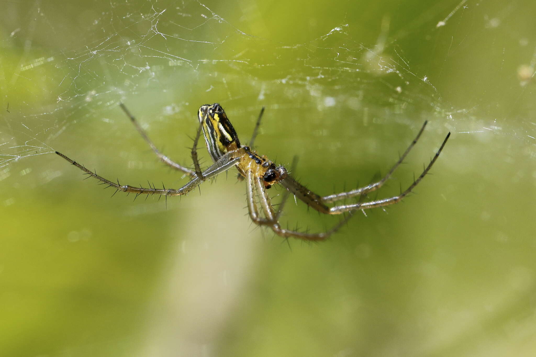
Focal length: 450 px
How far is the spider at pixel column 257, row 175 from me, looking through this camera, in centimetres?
In camera coordinates, the spider at pixel column 257, row 175 has a depth of 3.7 cm.
